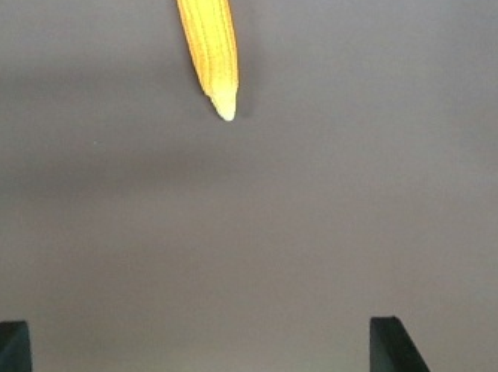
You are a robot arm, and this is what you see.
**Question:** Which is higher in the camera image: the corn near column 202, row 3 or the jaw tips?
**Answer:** The corn near column 202, row 3.

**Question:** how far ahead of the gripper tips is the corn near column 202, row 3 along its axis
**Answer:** Roughly 39.5 cm.

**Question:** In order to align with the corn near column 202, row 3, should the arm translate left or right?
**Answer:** Left.

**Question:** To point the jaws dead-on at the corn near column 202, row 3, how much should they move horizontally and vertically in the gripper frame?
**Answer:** 2.2 cm to the left and 12.1 cm up.

